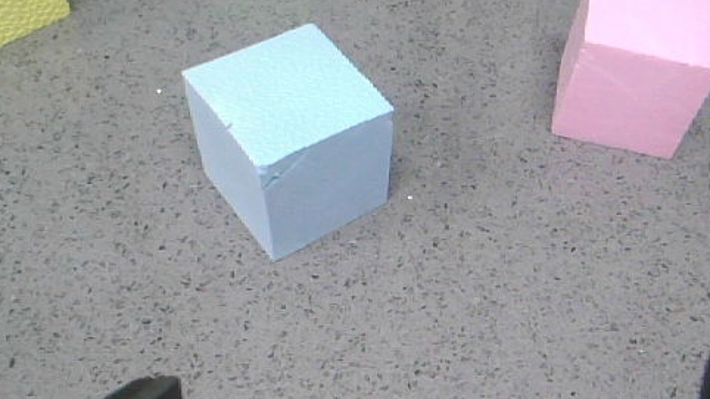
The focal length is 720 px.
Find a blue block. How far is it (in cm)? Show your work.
Position in the image: (292, 124)
Opposite edges: (250, 47), (343, 225)
Size in pixels = √((343 − 250)² + (225 − 47)²) = 201 px
True size ≈ 8.2 cm
Distance = focal length × true size / size in pixels = 720 × 8.2 / 201 = 29.4 cm
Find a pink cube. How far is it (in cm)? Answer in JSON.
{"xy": [641, 61], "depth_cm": 32.4}
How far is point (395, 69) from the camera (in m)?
0.384
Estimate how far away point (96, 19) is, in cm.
37.9
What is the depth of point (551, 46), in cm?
40.9
